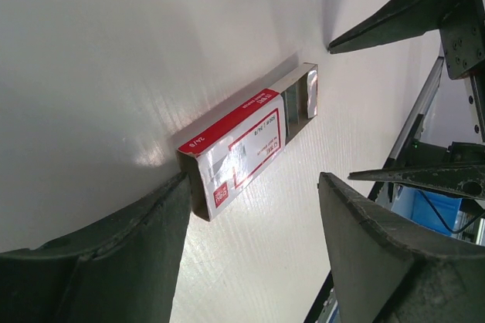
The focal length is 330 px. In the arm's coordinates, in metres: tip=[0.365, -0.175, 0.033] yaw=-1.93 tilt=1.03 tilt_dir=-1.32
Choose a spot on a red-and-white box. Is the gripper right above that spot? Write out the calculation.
Red-and-white box: pixel (226, 155)
Spot straight below the gripper: (228, 171)
Gap right in the image ≈ -0.001 m
Gap up in the image ≈ 0.008 m
Image right, in the arm's axes = (cos(yaw), sin(yaw)) = (cos(-1.93), sin(-1.93)) = (-0.352, -0.936)
Image up, in the arm's axes = (-sin(yaw), cos(yaw)) = (0.936, -0.352)
Move = gap right * image right + gap up * image up = -0.001 * (-0.352, -0.936) + 0.008 * (0.936, -0.352) = (0.008, -0.002) m
New position = tip + move = (0.365, -0.175) + (0.008, -0.002) = (0.373, -0.177) m
Distance to move = sqrt(0.008^2 + (-0.002)^2) = 0.008 m
Lined up (within 0.02 m)? 0.008 < 0.02, so yes
